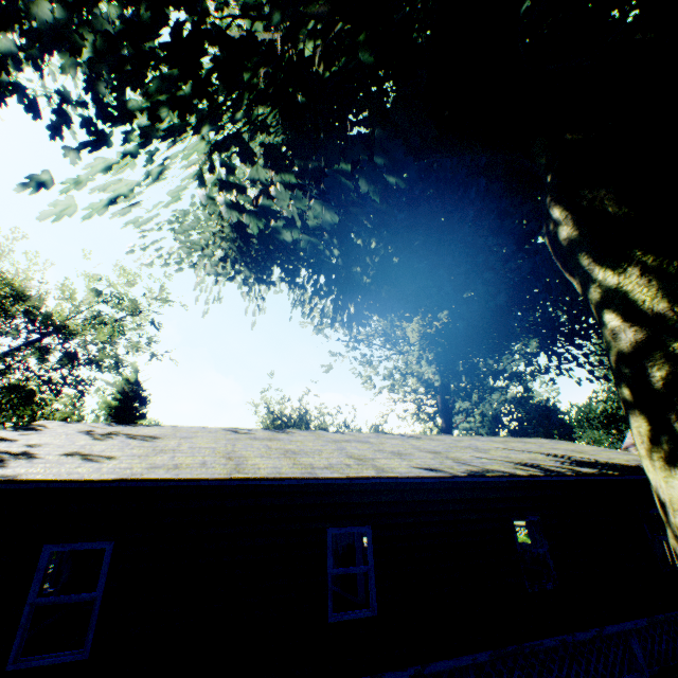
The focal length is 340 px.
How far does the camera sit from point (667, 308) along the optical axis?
353 centimetres

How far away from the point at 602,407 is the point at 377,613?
229 feet

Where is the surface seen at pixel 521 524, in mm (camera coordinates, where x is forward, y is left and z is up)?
(70500, -38004, -38665)

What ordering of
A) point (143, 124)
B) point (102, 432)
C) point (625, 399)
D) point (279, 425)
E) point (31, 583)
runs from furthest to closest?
point (279, 425) → point (102, 432) → point (31, 583) → point (143, 124) → point (625, 399)

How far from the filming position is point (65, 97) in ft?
13.9

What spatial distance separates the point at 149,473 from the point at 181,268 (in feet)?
23.9

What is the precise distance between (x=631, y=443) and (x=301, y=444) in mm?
35474

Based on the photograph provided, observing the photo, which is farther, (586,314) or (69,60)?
(586,314)

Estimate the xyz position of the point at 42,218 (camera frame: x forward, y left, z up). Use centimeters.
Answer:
(521, 455, 185)

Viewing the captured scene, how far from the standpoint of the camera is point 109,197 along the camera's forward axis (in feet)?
19.3

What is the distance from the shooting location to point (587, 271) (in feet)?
14.2

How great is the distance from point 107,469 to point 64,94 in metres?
5.54

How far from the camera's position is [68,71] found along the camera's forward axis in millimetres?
4059

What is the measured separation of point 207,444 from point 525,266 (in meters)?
9.40

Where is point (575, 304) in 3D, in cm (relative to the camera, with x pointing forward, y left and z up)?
(802, -560, 81)

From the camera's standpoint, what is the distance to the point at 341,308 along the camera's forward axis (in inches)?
473

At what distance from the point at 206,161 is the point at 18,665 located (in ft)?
29.8

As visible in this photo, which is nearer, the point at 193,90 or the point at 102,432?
the point at 193,90

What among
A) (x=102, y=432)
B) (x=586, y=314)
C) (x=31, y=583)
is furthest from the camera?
(x=586, y=314)

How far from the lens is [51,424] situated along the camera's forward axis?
33.4ft

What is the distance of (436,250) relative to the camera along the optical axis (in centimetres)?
909

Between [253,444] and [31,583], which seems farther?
[253,444]

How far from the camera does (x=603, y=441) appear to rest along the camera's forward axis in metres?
66.9
